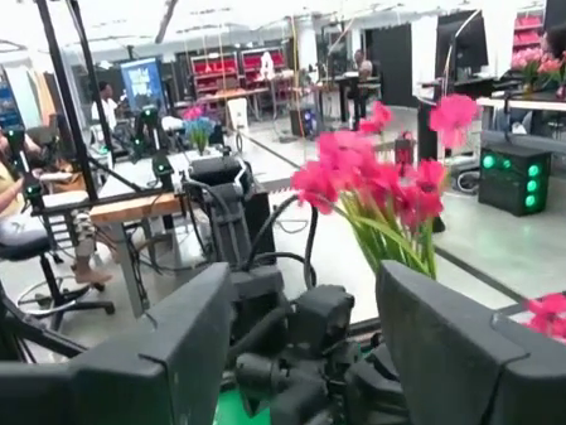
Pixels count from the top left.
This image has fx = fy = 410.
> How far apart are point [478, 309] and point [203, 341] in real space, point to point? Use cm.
About 5 centimetres
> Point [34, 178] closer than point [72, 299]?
Yep
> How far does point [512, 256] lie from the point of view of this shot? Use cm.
About 281 centimetres
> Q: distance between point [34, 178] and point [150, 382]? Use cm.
About 221 centimetres
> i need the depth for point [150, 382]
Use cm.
About 5 centimetres
